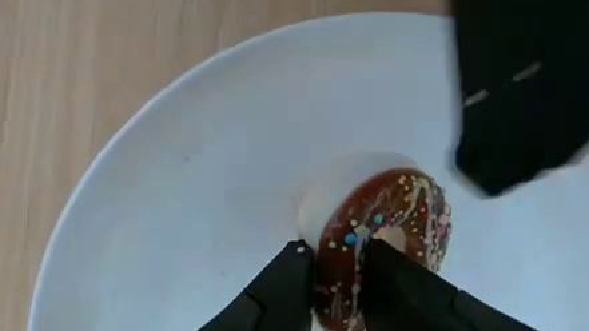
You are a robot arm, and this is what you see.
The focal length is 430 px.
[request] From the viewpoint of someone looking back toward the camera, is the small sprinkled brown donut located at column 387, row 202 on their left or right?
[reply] left
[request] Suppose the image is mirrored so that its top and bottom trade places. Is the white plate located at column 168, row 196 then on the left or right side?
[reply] left
